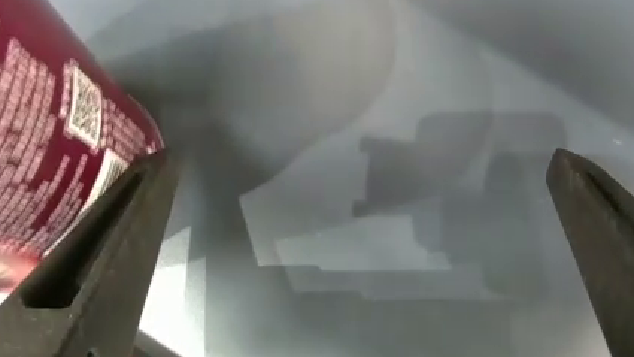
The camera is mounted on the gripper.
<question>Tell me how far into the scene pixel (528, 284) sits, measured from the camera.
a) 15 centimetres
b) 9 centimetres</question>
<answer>a) 15 centimetres</answer>
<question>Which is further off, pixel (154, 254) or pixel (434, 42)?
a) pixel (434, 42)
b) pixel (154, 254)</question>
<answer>a) pixel (434, 42)</answer>
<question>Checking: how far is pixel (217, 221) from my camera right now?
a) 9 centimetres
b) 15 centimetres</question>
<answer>b) 15 centimetres</answer>
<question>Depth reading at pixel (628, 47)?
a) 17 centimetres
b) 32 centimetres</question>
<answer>a) 17 centimetres</answer>
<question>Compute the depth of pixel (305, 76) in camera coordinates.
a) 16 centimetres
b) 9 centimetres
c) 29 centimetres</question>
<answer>a) 16 centimetres</answer>
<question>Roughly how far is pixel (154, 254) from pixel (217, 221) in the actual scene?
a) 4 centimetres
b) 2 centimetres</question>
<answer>a) 4 centimetres</answer>
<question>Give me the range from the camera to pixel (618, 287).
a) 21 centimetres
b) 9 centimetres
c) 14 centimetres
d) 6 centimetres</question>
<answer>b) 9 centimetres</answer>
